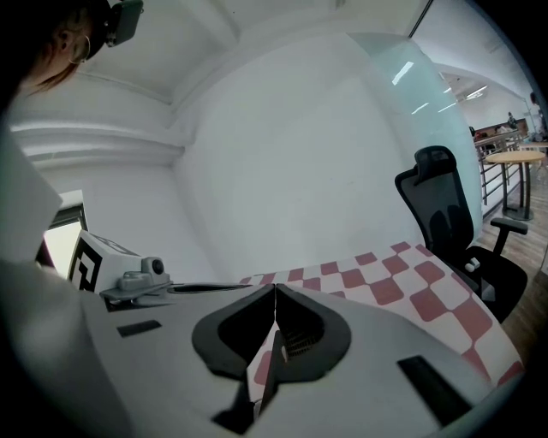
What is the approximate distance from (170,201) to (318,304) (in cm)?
167.1

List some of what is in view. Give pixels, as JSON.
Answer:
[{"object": "black office chair", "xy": [454, 223]}]

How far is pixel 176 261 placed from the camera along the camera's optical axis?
1055 millimetres

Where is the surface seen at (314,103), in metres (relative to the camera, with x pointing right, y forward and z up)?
(0.302, 0.792, 0.896)

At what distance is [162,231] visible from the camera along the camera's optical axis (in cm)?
102.1

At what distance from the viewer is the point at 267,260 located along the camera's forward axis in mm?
1209

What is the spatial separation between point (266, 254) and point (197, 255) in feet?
2.62

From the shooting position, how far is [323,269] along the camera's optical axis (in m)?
0.47

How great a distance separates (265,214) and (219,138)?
0.84m

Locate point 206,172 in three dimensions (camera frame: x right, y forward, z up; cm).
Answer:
(-69.0, 116.2, 46.2)

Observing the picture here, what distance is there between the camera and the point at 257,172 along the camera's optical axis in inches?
41.01

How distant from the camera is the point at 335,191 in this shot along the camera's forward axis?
930 mm

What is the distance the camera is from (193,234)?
1354mm

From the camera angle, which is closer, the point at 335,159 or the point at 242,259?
the point at 335,159

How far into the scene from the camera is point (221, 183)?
1.15 m

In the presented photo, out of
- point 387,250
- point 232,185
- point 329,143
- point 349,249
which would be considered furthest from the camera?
point 232,185

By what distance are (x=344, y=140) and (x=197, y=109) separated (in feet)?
5.00

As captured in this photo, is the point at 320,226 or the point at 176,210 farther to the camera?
the point at 176,210
